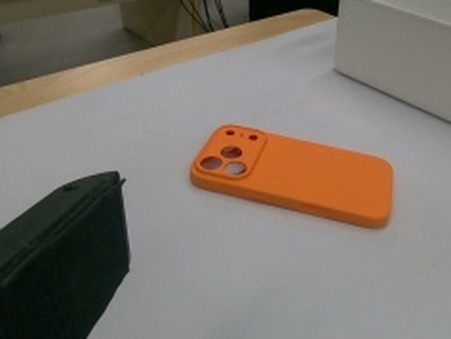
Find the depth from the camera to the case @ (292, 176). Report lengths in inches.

12.4

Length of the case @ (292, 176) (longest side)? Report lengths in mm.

150

